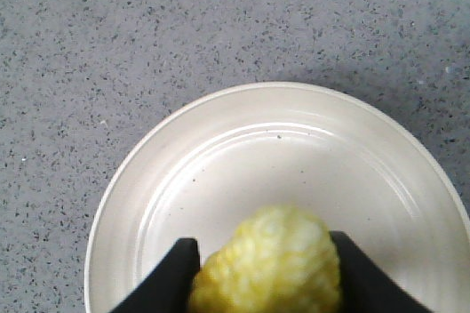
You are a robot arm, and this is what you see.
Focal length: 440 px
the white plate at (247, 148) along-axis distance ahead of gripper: 0.12m
